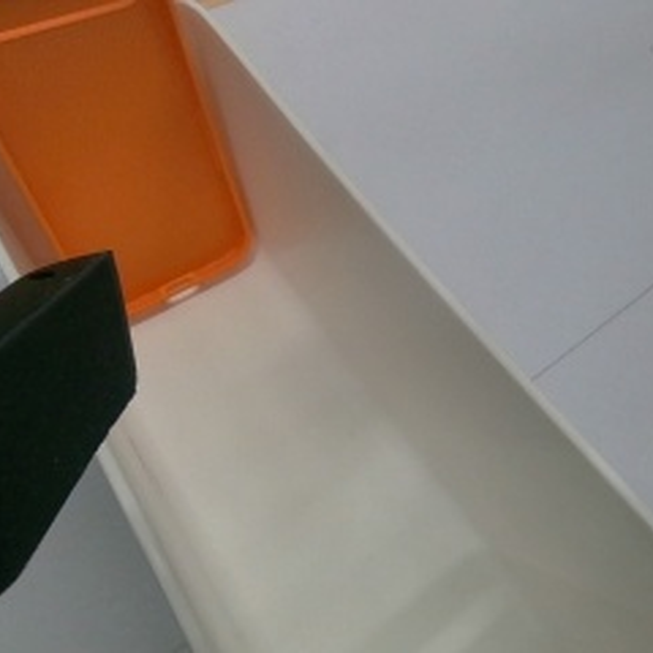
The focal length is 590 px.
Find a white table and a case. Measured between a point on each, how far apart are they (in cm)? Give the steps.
White table: pixel (618, 151), depth ≈ 33.9 cm
Case: pixel (107, 151), depth ≈ 21.9 cm
Difference in the image plane ≈ 24.3 cm
Depth difference = 33.9 - 21.9 = 12.0 cm
Distance = √(difference in the image plane² + depth difference²) = √(24.3² + 12.0²) = 27.1 cm
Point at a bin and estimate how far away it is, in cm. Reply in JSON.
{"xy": [371, 409], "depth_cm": 23.8}
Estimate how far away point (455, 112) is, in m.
0.339
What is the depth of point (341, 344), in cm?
24.4
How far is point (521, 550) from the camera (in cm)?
19.6
